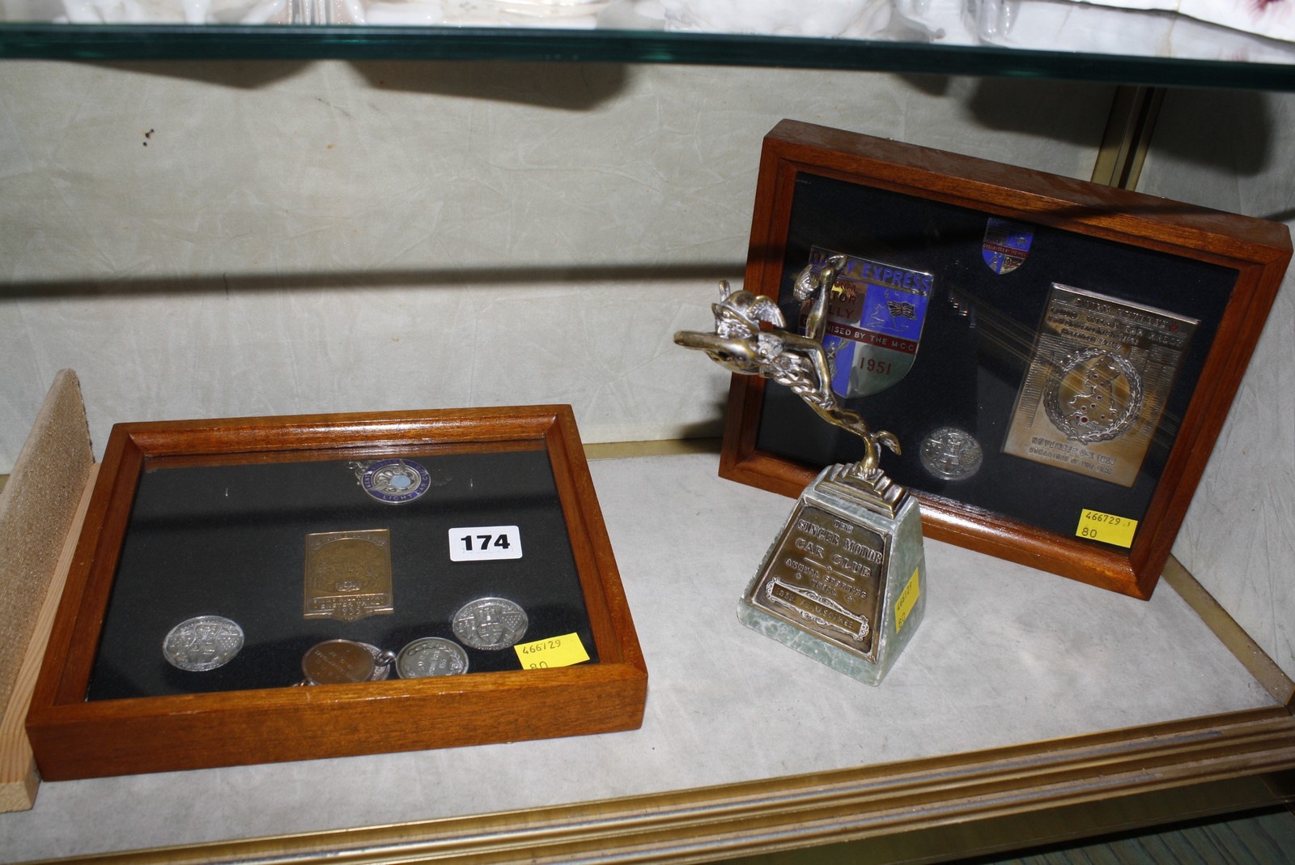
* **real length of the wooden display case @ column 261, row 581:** 291 mm
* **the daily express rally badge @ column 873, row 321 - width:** 74 mm
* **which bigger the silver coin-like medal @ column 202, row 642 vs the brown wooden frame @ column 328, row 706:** the brown wooden frame
